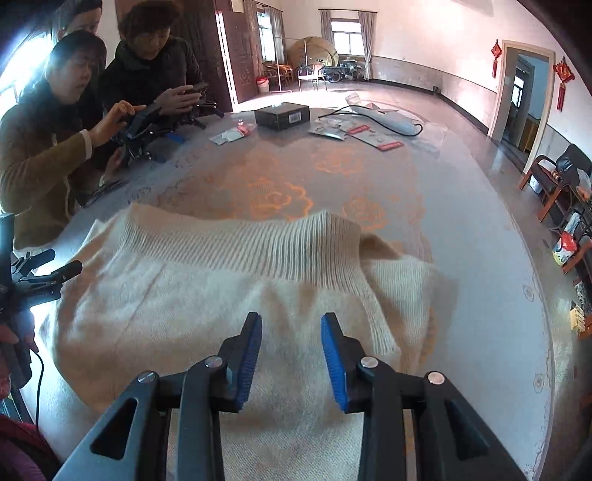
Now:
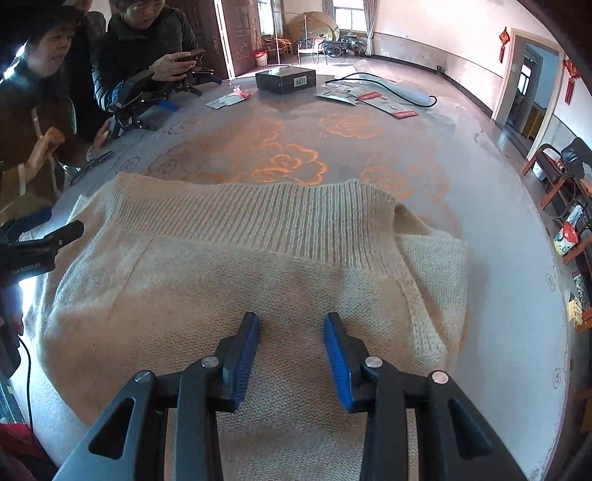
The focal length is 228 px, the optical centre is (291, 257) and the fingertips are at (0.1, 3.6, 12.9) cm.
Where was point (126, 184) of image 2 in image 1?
[139, 215]
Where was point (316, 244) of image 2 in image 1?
[292, 268]
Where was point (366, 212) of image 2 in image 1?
[334, 240]
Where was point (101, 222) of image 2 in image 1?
[117, 247]
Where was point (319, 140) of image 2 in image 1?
[308, 176]
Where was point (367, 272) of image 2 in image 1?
[332, 290]
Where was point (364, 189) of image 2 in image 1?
[334, 220]
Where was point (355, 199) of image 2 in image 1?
[324, 229]
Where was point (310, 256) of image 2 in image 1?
[286, 279]
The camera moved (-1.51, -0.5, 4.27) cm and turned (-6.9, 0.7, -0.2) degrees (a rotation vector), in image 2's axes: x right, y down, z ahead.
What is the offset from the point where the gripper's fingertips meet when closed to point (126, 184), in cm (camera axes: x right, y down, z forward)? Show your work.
Same point in image 1: (139, 215)
Lens distortion: too large to triangulate
Depth by eye ≈ 19.0 cm
Right of the camera ≈ -17.8 cm
Down from the camera ≈ -7.9 cm
Offset = (right, down, depth) - fingertips = (-17.8, -7.9, 19.0) - (0.1, 3.6, 12.9) = (-17.9, -11.5, 6.1) cm
If I closed now, would that point be between the fingertips? no
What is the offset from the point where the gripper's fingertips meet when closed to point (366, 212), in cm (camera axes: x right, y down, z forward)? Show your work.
Same point in image 1: (334, 240)
Lens distortion: too large to triangulate
Depth by eye ≈ 15.8 cm
Right of the camera ≈ 5.5 cm
Down from the camera ≈ -3.3 cm
Offset = (right, down, depth) - fingertips = (5.5, -3.3, 15.8) - (0.1, 3.6, 12.9) = (5.4, -6.9, 2.9) cm
If I closed now, would that point be between the fingertips? no
